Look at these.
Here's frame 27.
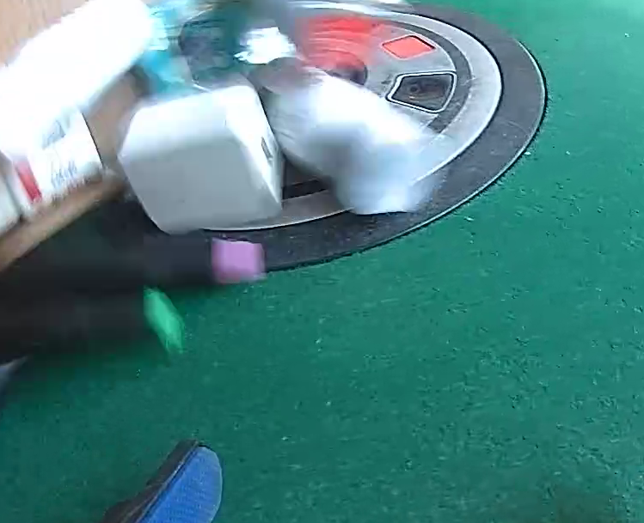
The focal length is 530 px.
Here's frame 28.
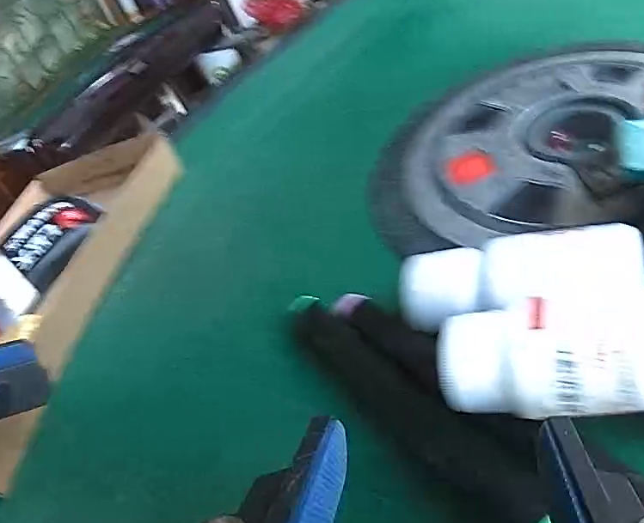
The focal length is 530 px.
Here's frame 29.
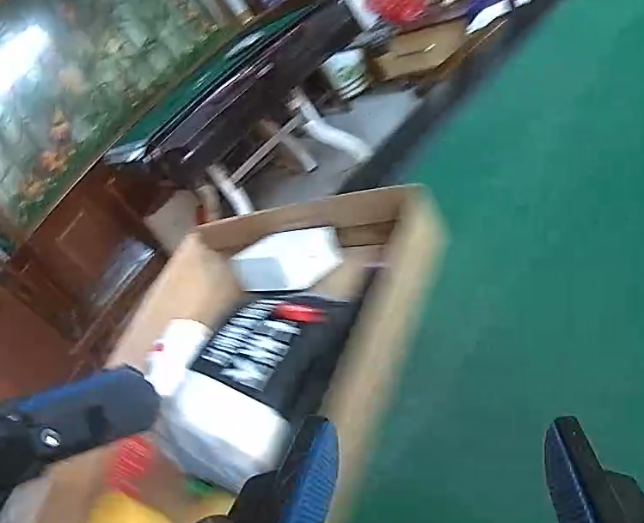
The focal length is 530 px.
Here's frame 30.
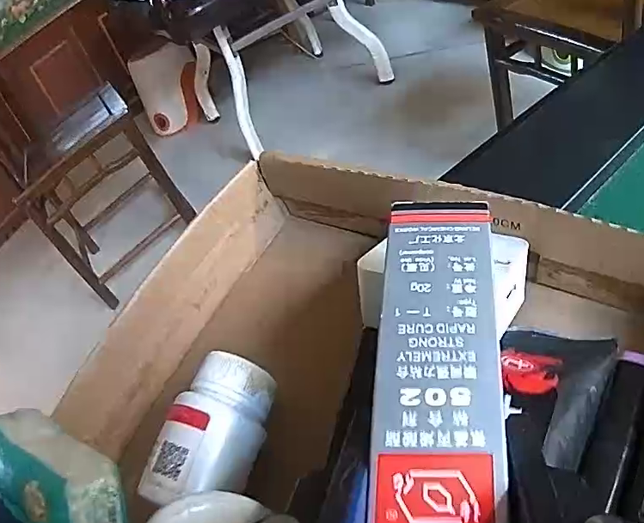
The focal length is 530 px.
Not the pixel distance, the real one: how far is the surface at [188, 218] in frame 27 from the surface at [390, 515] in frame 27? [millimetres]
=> 127
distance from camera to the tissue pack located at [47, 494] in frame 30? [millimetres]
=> 95
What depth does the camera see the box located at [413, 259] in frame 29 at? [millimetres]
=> 276
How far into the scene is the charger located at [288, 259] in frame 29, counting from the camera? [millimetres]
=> 313
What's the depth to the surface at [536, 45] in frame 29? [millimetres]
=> 442
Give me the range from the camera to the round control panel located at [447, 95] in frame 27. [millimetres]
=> 230
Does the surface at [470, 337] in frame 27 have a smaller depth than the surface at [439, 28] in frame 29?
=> yes
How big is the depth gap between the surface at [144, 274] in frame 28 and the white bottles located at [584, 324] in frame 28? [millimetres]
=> 223
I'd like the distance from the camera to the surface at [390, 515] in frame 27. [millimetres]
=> 118
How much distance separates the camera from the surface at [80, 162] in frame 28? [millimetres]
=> 456
